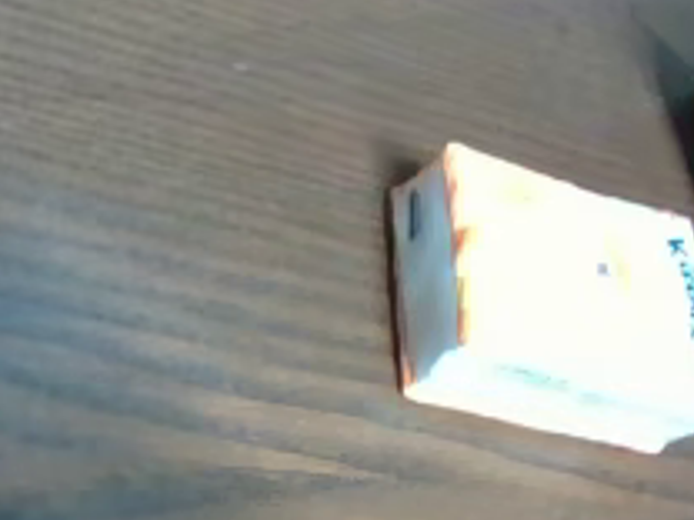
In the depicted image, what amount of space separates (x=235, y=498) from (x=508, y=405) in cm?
6.8

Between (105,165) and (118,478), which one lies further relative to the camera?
(105,165)

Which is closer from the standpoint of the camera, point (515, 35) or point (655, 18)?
point (515, 35)

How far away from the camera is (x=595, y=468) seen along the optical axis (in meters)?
0.256

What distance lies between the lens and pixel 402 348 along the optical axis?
0.779 feet

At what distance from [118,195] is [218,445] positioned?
0.180ft

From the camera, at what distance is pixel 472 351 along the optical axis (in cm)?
21.6

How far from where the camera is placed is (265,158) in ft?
0.799

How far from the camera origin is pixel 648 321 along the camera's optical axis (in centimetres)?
24.3

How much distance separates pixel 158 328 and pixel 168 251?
0.018 m

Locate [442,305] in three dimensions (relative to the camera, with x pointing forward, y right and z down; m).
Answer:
(0.225, 0.019, 0.010)

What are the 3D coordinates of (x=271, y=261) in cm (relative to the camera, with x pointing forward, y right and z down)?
(23.1, -1.7, 0.1)

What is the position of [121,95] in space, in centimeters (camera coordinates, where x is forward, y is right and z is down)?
(22.9, -4.8, -3.5)

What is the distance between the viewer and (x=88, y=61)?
0.749ft

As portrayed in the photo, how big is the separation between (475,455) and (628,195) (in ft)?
0.344

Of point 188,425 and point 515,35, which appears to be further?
point 515,35

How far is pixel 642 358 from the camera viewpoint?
236mm

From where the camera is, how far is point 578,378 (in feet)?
0.745

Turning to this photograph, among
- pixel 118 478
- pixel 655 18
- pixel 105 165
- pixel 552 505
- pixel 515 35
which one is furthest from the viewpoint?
pixel 655 18

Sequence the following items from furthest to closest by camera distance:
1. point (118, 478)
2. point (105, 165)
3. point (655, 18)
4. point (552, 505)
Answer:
1. point (655, 18)
2. point (552, 505)
3. point (105, 165)
4. point (118, 478)

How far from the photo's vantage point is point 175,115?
0.234 meters

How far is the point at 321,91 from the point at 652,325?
0.301 ft

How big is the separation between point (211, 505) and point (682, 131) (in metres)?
0.203
